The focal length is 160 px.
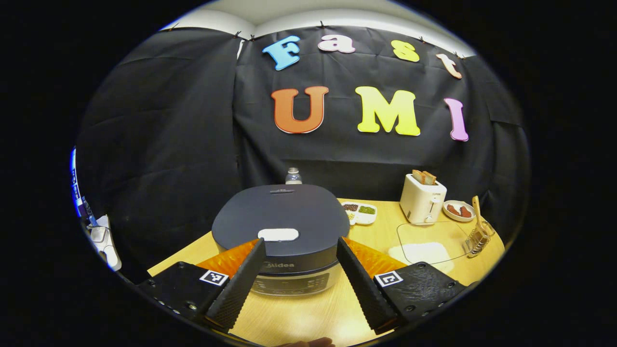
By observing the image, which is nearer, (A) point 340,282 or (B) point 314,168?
(A) point 340,282

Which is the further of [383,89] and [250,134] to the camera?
[250,134]

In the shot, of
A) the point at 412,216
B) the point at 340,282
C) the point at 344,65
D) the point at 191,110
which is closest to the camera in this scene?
the point at 340,282

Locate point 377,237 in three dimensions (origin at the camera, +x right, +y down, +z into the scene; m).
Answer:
(0.213, 0.216, 0.400)

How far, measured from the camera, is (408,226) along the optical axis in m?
0.428

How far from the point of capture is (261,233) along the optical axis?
18.7 centimetres

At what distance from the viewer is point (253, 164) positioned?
847mm

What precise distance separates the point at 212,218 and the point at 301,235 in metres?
0.810

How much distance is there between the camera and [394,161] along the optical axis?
0.672 m

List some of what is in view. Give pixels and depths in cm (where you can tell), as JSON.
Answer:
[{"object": "dark rice cooker", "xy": [282, 226], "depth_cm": 20.4}, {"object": "white toaster", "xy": [422, 198], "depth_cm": 39.1}, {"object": "wooden table", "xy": [298, 315]}, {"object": "wooden spoon", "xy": [476, 208]}, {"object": "wire chopstick holder", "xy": [477, 236]}]

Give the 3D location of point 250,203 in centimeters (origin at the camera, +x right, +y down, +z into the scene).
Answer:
(-10.8, 6.0, 27.3)

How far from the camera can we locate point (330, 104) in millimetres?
687

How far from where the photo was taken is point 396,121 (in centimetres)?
63.4

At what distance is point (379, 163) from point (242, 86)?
0.926m

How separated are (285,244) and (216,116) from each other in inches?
33.45

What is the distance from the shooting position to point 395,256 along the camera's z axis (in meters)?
0.269

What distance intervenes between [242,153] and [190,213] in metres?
0.504

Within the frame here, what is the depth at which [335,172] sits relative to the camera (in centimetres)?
75.8
